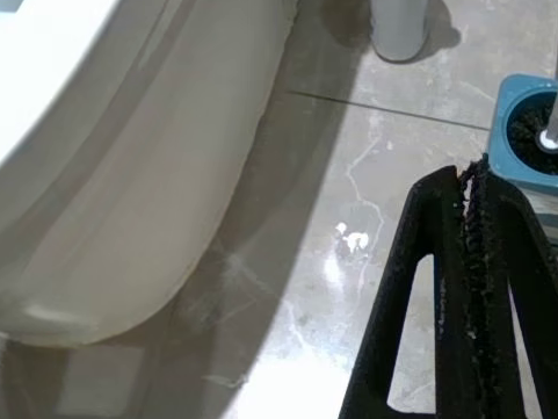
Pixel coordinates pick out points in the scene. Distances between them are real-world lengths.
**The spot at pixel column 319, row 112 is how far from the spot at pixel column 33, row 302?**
About 35.8 cm, straight-line.

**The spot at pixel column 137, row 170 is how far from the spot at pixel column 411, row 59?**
About 36.7 cm, straight-line.

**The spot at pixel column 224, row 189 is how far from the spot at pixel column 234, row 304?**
About 11.4 cm, straight-line.

